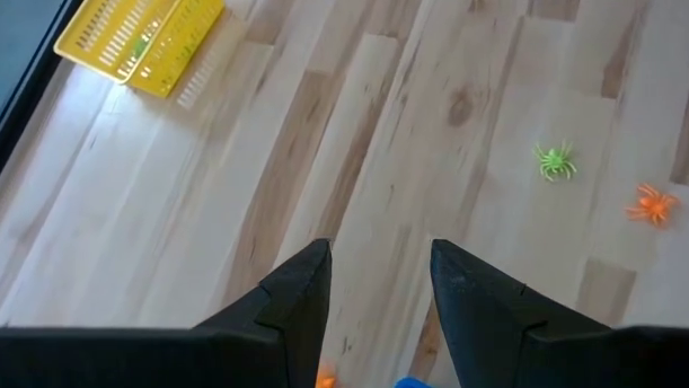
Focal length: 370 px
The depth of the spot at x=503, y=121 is 12 inches.
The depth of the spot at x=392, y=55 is 13 inches.
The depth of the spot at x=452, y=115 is 12 inches.
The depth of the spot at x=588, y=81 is 11 inches.
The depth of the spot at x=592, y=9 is 12 inches.
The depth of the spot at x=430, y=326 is 11 inches.
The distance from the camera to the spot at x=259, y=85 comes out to 14 inches.
